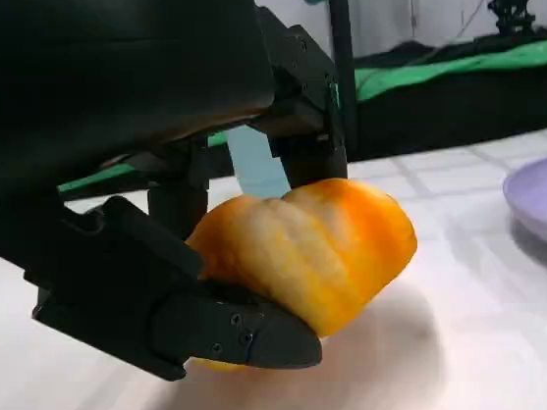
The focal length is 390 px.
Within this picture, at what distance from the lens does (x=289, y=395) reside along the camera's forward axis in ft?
0.48

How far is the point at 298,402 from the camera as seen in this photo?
0.470ft

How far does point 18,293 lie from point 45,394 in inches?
6.22

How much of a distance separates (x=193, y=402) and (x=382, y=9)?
1.61 meters

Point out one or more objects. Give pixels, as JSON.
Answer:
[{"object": "bread", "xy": [305, 249]}]

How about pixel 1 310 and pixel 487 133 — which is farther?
pixel 487 133

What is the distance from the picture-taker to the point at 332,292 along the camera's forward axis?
4.59 inches

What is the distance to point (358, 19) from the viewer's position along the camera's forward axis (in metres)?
1.48

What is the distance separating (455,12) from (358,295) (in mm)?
1643

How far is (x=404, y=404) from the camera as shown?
0.436ft

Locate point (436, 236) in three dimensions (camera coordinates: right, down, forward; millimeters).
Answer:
(108, 21, 254)

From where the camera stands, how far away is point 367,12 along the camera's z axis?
147.1 centimetres

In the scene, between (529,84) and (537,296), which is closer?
(537,296)

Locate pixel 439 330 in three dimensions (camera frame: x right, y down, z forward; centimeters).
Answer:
(7.3, 5.5, 16.6)

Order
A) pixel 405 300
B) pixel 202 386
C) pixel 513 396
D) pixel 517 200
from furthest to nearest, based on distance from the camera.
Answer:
1. pixel 517 200
2. pixel 405 300
3. pixel 202 386
4. pixel 513 396

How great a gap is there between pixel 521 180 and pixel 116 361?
268 mm

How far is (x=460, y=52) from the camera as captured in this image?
71.9 cm

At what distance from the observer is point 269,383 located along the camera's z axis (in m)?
0.16
